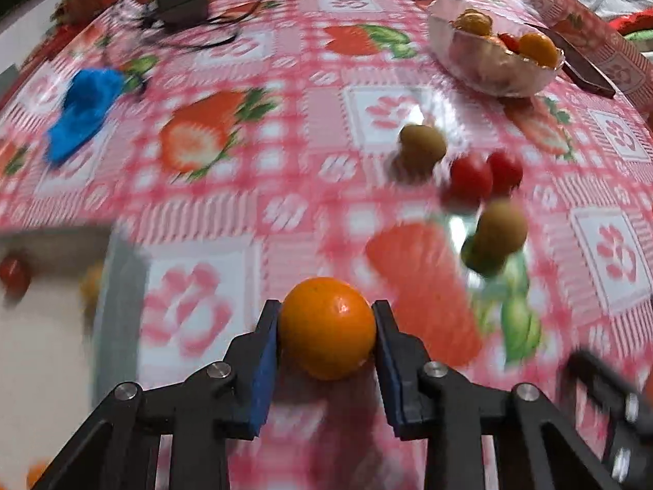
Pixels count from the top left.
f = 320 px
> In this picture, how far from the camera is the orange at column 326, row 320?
It's roughly 0.095 m from the lens.
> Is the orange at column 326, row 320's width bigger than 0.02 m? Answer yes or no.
Yes
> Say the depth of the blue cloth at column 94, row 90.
About 0.198 m.
